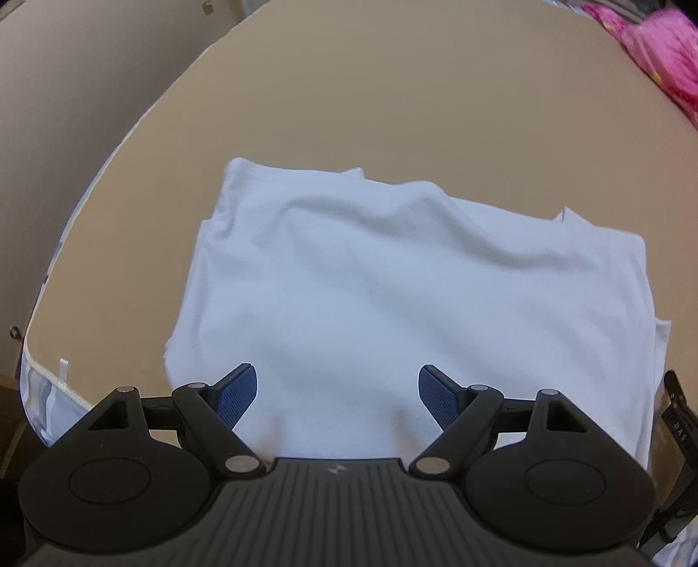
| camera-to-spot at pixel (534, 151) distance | 34.3 cm |
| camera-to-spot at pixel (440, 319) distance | 25.8 cm |
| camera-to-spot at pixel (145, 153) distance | 43.3 cm |
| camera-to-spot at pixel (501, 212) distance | 30.6 cm |
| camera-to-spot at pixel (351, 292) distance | 26.8 cm |
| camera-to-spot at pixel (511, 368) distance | 24.4 cm |
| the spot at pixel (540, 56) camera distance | 45.4 cm |
